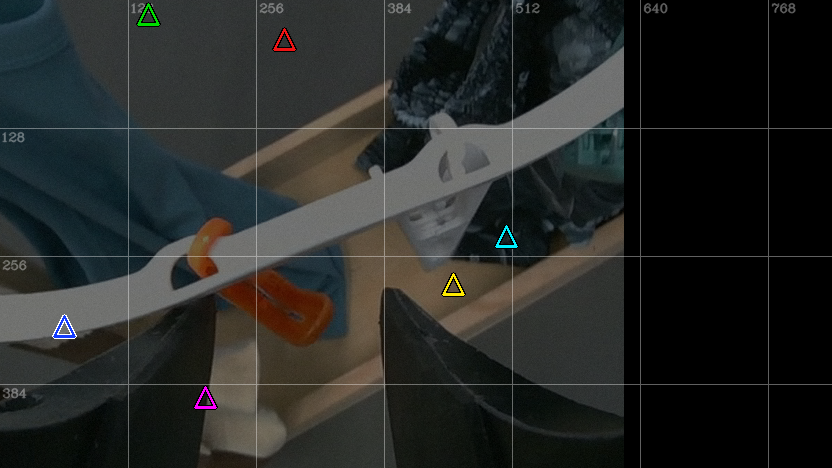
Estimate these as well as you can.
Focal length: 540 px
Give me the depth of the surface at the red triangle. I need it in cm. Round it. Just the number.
63
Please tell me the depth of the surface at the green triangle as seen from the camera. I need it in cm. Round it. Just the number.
69
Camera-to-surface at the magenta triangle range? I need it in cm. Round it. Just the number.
13
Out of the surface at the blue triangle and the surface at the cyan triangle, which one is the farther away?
surface at the cyan triangle
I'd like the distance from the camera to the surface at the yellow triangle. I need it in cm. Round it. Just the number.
48
